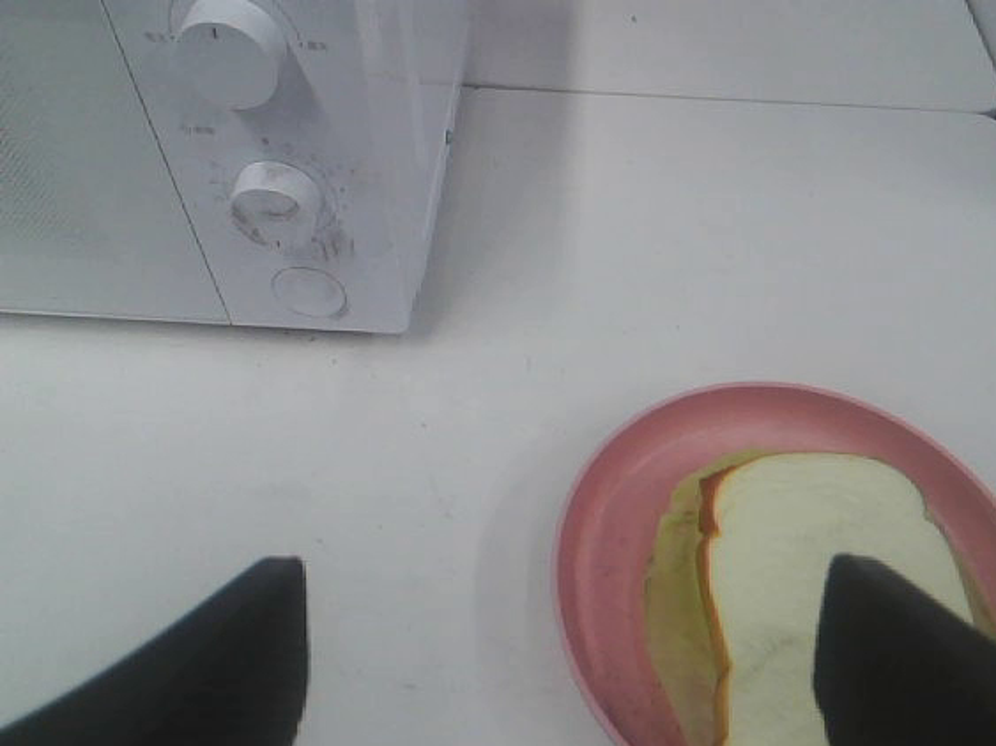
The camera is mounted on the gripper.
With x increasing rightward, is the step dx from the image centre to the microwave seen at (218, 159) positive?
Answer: no
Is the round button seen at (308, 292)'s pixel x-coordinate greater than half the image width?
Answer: no
